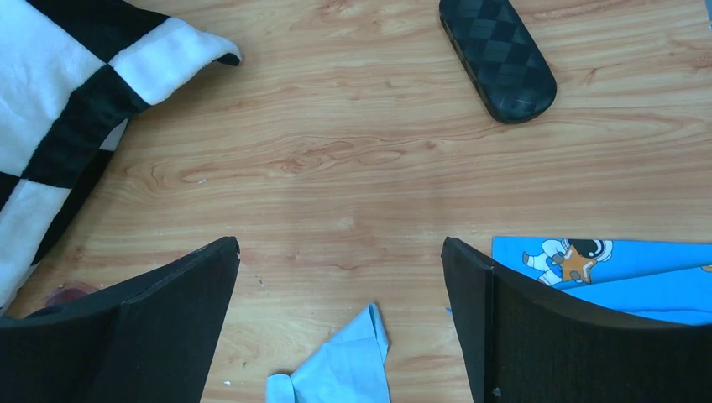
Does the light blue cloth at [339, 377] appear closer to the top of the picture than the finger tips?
no
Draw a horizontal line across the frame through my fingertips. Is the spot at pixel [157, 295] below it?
yes
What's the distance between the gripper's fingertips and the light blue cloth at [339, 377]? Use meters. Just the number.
0.24
